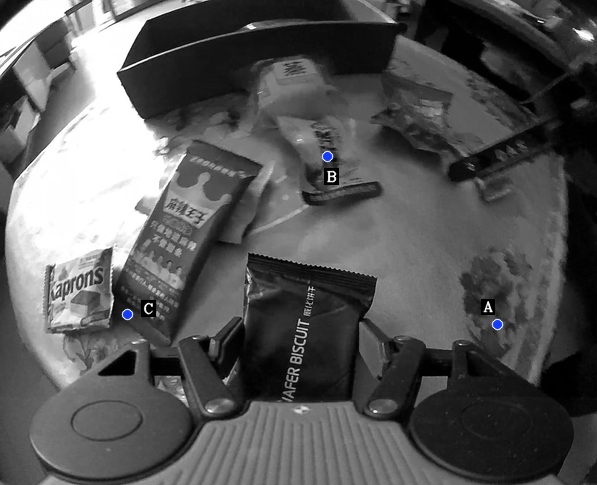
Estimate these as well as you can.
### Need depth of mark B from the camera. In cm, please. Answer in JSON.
{"value_cm": 19.1}

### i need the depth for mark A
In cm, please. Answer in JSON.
{"value_cm": 15.9}

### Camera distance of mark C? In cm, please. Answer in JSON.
{"value_cm": 15.3}

